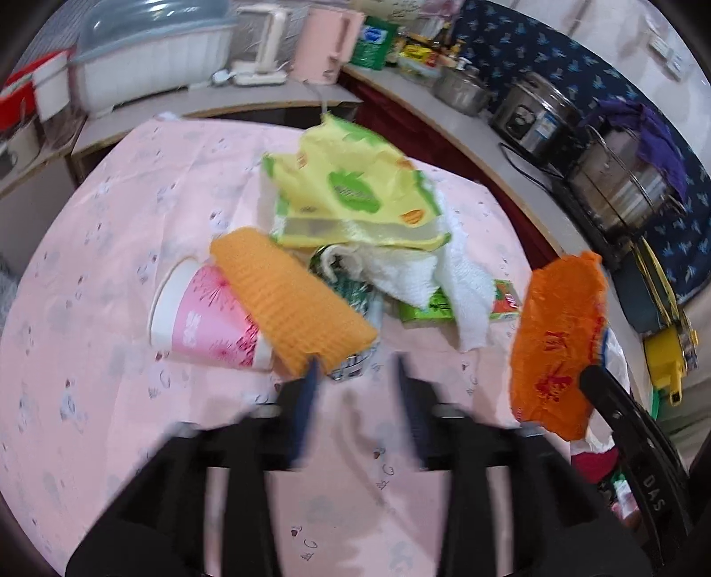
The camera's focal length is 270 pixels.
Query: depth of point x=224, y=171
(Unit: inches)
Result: 11.2 inches
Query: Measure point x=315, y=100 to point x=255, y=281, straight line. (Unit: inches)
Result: 22.3 inches
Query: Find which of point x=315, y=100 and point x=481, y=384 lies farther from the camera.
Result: point x=315, y=100
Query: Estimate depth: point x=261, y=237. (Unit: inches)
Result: 7.8 inches
